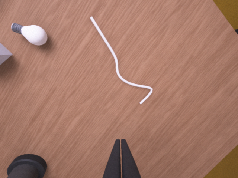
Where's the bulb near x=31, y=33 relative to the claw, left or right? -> left
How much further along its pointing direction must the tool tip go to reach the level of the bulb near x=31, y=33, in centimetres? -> 16
